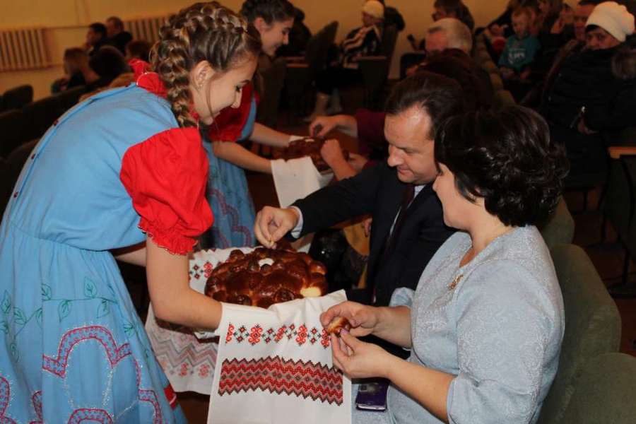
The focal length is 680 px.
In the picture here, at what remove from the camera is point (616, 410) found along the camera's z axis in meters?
1.16

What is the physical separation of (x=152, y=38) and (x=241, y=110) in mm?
7931

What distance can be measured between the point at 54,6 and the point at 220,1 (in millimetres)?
2469

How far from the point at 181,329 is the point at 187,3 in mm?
9214

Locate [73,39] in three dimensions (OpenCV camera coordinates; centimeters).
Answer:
(-355, -250, 980)

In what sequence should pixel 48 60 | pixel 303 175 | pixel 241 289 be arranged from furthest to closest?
1. pixel 48 60
2. pixel 303 175
3. pixel 241 289

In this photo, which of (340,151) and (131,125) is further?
(340,151)

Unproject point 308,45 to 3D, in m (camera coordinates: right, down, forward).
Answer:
(-0.12, -2.05, 8.31)

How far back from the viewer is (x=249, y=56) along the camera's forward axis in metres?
1.48

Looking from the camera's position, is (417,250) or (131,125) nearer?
(131,125)

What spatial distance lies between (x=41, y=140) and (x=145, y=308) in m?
2.30

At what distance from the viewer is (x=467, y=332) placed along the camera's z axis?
127 centimetres

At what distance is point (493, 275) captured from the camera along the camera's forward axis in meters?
1.31

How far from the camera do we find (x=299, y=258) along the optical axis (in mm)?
1989

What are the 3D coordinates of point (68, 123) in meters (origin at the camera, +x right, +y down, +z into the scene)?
(-0.53, -0.19, 1.44)

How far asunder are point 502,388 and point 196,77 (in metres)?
0.88

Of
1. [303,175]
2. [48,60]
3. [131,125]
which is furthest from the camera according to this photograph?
[48,60]

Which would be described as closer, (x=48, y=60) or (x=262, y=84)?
(x=262, y=84)

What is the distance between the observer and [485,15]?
1089 cm

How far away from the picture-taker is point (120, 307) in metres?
1.47

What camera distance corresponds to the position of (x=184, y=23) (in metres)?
1.44

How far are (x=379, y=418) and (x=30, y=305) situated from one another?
2.87ft

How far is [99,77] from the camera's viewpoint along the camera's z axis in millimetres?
6410
